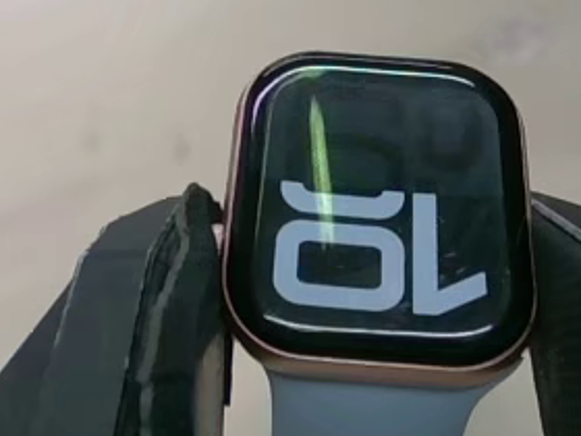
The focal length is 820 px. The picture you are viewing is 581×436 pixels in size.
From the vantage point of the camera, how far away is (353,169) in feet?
0.305

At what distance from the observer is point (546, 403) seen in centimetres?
9.0

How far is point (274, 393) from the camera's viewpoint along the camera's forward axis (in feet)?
0.297

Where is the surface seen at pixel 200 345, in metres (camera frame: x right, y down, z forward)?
(-0.008, 0.012, 0.076)

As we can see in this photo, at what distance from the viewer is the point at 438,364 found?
0.274 ft

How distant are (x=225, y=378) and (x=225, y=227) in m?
0.017

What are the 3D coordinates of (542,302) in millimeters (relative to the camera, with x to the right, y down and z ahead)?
(28, 9, 90)

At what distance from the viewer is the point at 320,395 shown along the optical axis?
9.0cm

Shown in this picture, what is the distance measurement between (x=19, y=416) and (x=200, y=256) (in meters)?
0.027

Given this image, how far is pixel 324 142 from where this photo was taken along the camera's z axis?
0.096 metres

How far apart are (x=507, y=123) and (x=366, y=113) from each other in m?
0.018

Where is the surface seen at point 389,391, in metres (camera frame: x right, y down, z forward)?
(0.011, 0.019, 0.089)

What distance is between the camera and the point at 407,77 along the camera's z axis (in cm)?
10.1

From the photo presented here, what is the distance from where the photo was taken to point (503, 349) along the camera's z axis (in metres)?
0.084

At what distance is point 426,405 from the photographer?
0.295 feet

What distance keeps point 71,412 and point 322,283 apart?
0.033 metres
